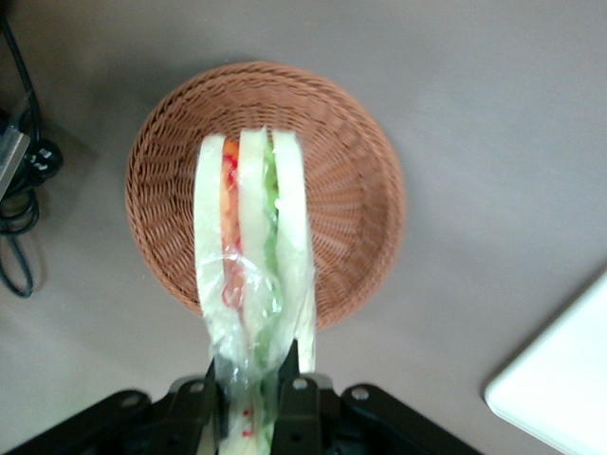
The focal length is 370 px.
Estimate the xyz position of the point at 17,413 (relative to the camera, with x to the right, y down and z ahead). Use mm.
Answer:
(-463, 291, 590)

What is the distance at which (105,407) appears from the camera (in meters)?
0.097

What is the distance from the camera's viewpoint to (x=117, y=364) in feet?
1.765

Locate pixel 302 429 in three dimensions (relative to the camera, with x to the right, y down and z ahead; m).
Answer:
(-0.001, 0.050, 0.092)

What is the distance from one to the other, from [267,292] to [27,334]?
0.577 m

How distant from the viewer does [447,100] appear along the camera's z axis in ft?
1.235

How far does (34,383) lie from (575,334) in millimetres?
766

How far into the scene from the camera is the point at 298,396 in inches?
4.17

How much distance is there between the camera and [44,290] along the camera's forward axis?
1.656ft

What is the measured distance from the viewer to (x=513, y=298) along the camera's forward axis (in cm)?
44.5

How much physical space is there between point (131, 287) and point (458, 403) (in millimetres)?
474

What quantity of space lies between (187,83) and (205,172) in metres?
0.250

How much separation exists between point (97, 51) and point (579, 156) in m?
0.523

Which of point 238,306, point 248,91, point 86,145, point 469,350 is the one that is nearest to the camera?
point 238,306

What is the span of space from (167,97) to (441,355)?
0.446 metres

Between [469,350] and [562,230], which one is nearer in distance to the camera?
[562,230]

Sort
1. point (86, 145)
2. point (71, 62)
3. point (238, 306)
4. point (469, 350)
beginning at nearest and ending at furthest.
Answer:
point (238, 306), point (71, 62), point (86, 145), point (469, 350)

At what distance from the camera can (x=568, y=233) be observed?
1.353 feet

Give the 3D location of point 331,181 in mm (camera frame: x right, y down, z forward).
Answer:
(28, -55, 402)

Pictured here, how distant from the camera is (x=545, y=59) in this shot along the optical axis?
357 mm

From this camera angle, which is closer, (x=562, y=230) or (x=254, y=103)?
(x=254, y=103)

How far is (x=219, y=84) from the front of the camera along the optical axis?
1.139 ft
